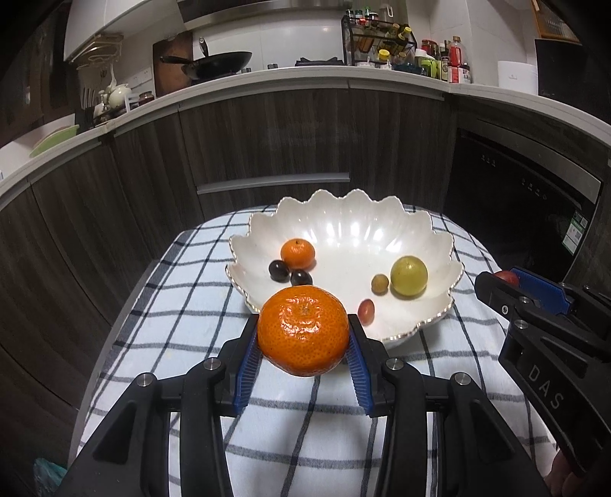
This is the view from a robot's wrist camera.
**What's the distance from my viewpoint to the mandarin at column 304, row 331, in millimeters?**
92 millimeters

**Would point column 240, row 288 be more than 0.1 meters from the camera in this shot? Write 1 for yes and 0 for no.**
1

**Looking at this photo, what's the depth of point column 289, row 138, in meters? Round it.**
0.71 meters

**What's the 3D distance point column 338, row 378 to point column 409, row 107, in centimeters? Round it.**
83 centimeters

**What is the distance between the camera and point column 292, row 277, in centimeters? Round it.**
29 centimeters

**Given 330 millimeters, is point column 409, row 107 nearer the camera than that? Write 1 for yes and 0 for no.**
0

